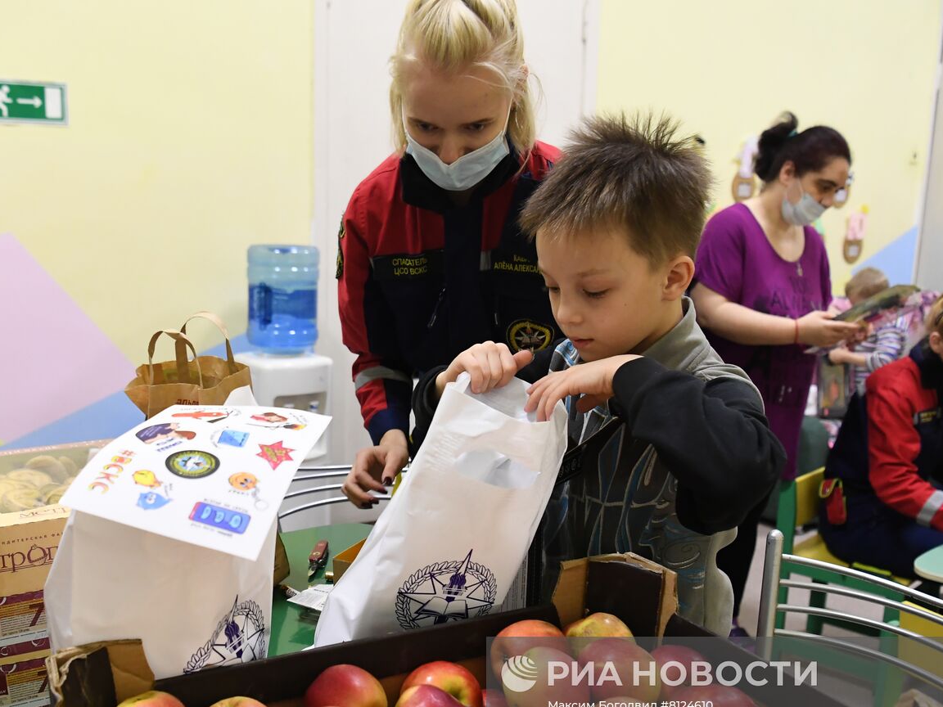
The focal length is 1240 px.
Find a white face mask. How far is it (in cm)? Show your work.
Location: (462, 165)
Edge pixels: (417, 164), (506, 157)
Size in the image = sqrt((506 - 417)^2 + (164 - 157)^2) = 89 px
Real size ≈ 15.5 cm
Depth = focal length * real size / size in the image = 1240 * 15.5 / 89 = 216.0 cm
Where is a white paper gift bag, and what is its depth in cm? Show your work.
Location: (179, 536)
Edge pixels: (86, 643), (268, 407)
Size in the image = sqrt((268 - 86)^2 + (643 - 407)^2) = 298 px
Real size ≈ 36.3 cm
Depth = focal length * real size / size in the image = 1240 * 36.3 / 298 = 151.0 cm
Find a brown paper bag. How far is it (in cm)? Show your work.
Location: (187, 375)
Edge pixels: (125, 392), (245, 365)
Size in the image = sqrt((245 - 125)^2 + (392 - 365)^2) = 123 px
Real size ≈ 21.4 cm
Depth = focal length * real size / size in the image = 1240 * 21.4 / 123 = 215.7 cm
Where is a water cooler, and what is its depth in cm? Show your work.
Location: (289, 350)
Edge pixels: (276, 245), (310, 524)
Size in the image = sqrt((310 - 276)^2 + (524 - 245)^2) = 281 px
Real size ≈ 93.1 cm
Depth = focal length * real size / size in the image = 1240 * 93.1 / 281 = 410.8 cm
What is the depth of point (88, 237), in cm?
379.5
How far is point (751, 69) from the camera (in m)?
5.555
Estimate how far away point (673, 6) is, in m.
5.144
